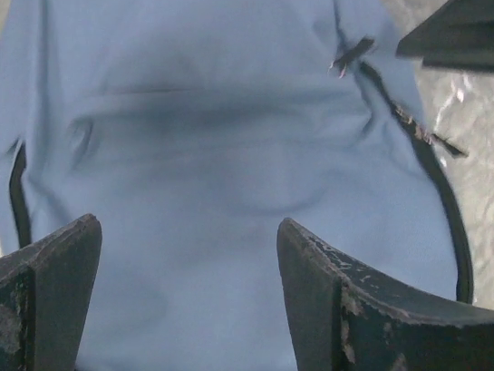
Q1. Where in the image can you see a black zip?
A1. (x=449, y=202)

